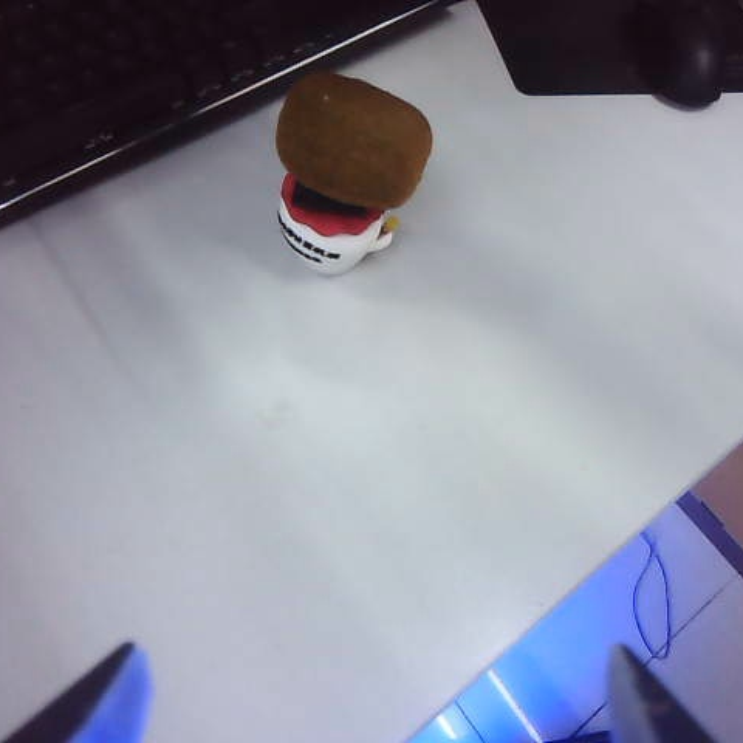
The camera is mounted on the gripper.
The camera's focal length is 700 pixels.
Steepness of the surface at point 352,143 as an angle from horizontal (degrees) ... 60°
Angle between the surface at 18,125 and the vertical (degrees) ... 82°
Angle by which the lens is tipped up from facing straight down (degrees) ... 32°
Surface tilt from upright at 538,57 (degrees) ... 89°
